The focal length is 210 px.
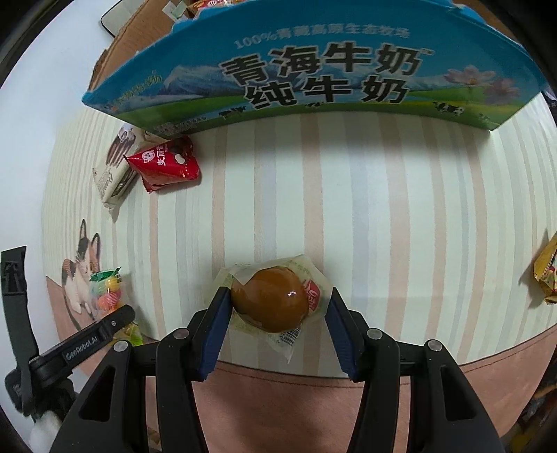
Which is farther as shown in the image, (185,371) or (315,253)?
(315,253)

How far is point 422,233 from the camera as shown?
0.413 feet

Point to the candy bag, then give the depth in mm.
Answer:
[110,289], 180 mm

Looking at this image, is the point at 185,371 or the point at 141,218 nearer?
the point at 185,371

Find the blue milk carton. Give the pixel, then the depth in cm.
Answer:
(313, 70), 9.7 cm

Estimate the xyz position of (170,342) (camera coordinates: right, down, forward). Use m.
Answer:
(-0.040, 0.040, 0.067)

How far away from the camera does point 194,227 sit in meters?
0.175

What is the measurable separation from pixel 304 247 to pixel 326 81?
0.373 ft

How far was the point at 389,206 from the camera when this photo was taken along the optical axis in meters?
0.133

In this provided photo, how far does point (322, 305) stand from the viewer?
116 millimetres

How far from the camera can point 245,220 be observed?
16.1cm

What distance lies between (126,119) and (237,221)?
13.9 cm

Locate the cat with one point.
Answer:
[82, 275]

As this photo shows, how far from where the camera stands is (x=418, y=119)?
12.2 centimetres

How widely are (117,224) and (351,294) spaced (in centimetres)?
26.3

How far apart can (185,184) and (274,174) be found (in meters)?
0.084

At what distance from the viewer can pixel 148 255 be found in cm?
19.2

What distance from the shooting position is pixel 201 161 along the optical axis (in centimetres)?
17.3

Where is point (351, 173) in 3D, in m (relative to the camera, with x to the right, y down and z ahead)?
(0.052, -0.044, 0.139)

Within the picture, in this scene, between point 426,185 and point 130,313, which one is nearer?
point 426,185
